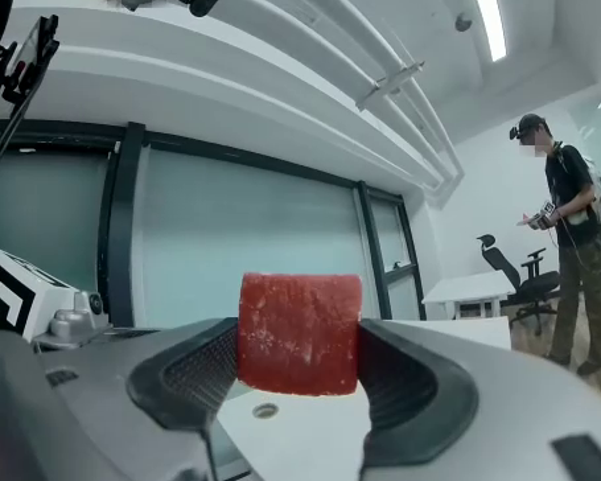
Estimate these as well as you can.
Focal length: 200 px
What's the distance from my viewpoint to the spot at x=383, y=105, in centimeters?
The depth is 102.6 cm.
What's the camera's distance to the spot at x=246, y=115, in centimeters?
Looks like 75.0 cm.
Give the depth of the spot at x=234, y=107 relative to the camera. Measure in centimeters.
It's 69.3 cm away.
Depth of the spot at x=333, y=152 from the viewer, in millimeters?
It's 1162 mm away.
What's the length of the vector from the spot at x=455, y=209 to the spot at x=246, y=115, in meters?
About 3.164 m.
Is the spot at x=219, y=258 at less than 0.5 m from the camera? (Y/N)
N
